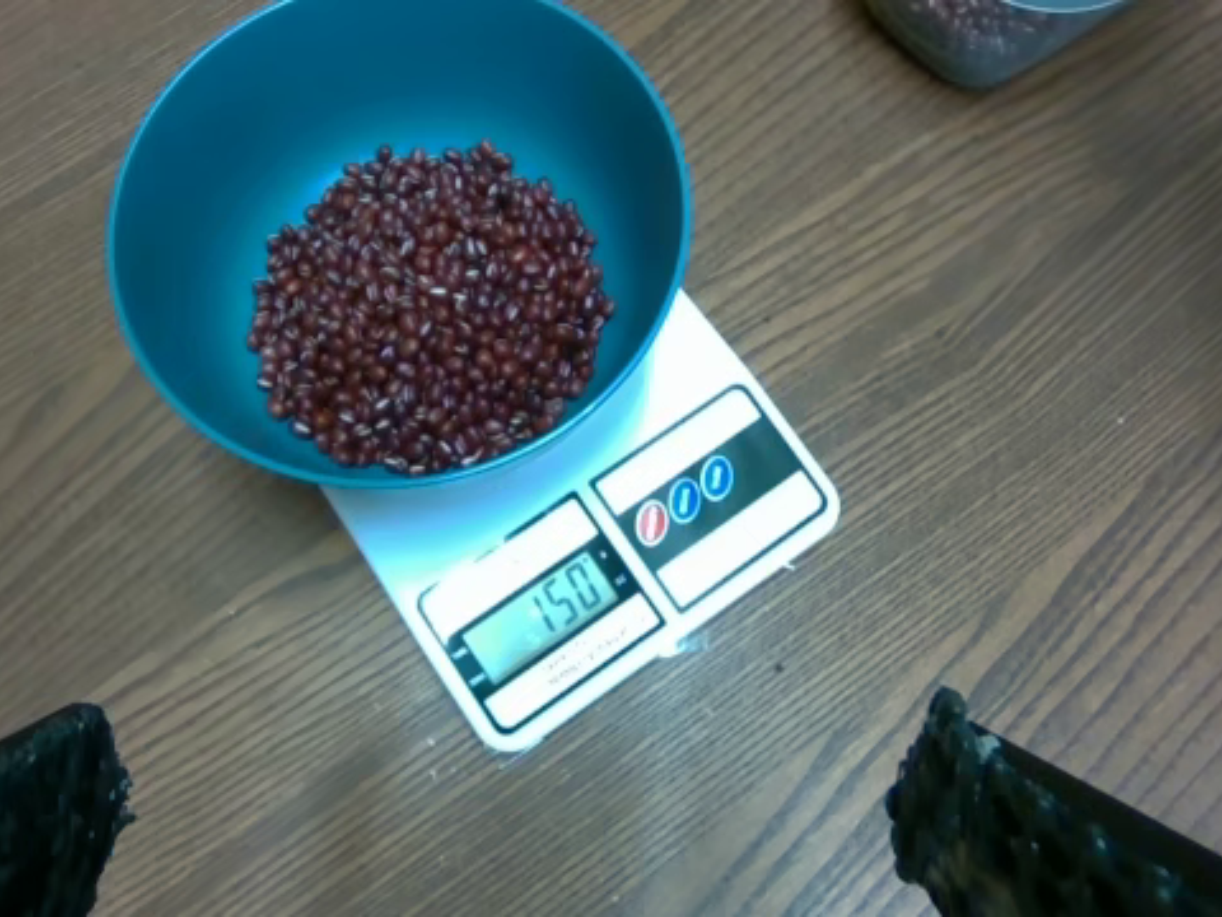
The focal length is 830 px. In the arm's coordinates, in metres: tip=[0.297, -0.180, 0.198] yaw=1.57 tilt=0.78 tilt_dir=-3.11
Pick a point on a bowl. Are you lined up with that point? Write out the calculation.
Bowl: pixel (192, 230)
Where the gripper would land if lowered straight down: (540, 742)
Gap right in the picture ≈ -0.115 m
Gap up in the picture ≈ 0.159 m
Picture right, in the arm's axes = (cos(yaw), sin(yaw)) = (cos(1.57), sin(1.57)) = (0.001, 1.000)
Picture up, in the arm's axes = (-sin(yaw), cos(yaw)) = (-1.000, 0.001)
Move = gap right × picture right + gap up × picture up = -0.115 × (0.001, 1.000) + 0.159 × (-1.000, 0.001) = (-0.159, -0.115) m
Goal = tip + move = (0.297, -0.180) + (-0.159, -0.115) = (0.138, -0.295) m
Length of the move = √((-0.159)² + (-0.115)²) = 0.196 m
Lined up (within 0.02 m)? 0.196 ≥ 0.02, so no
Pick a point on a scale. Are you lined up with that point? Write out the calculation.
Scale: pixel (729, 497)
Where the gripper would land if lowered straight down: (540, 742)
Gap right in the picture ≈ 0.067 m
Gap up in the picture ≈ 0.084 m
Picture right, in the arm's axes = (cos(yaw), sin(yaw)) = (cos(1.57), sin(1.57)) = (0.001, 1.000)
Picture up, in the arm's axes = (-sin(yaw), cos(yaw)) = (-1.000, 0.001)
Move = gap right × picture right + gap up × picture up = 0.067 × (0.001, 1.000) + 0.084 × (-1.000, 0.001) = (-0.084, 0.067) m
Goal = tip + move = (0.297, -0.180) + (-0.084, 0.067) = (0.213, -0.113) m
Length of the move = √((-0.084)² + 0.067²) = 0.107 m
Lined up (within 0.02 m)? 0.107 ≥ 0.02, so no
